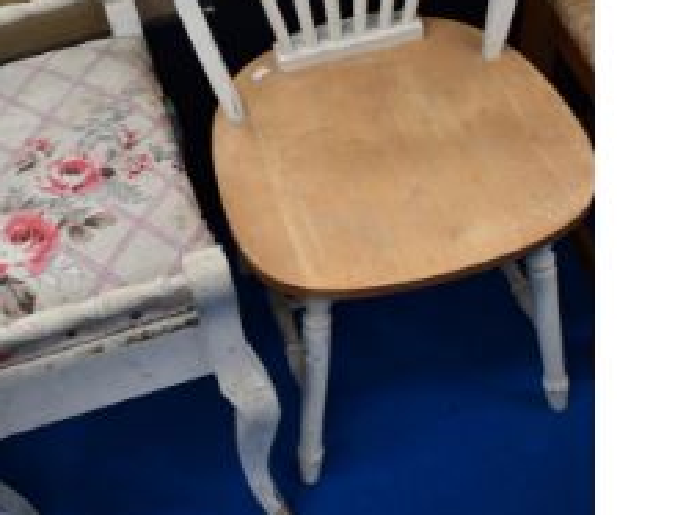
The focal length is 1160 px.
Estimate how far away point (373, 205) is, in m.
1.378
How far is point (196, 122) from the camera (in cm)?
190.8
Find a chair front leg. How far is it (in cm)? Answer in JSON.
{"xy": [238, 375], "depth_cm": 136.3}
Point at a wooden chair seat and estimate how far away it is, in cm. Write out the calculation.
Pixel: (398, 166)
Edges: (221, 188), (588, 141)
Span in the image = √((588 - 221)² + (188 - 141)²) = 370 px
Actual span ≈ 45.0 cm
Distance = focal length × actual span / span in the image = 1160 × 45.0 / 370 = 141.1 cm
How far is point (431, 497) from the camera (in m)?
1.646
